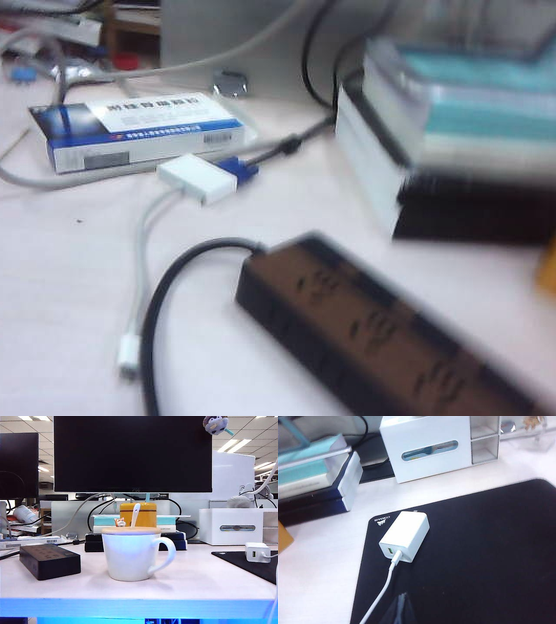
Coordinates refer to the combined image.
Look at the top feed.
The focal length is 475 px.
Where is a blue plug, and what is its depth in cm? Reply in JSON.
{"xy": [239, 169], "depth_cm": 43.1}
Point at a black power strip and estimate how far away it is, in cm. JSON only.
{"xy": [406, 367], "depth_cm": 24.9}
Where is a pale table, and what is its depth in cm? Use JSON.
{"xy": [19, 316], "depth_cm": 28.2}
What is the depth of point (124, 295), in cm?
30.5
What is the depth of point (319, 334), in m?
0.261
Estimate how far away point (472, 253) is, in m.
0.393
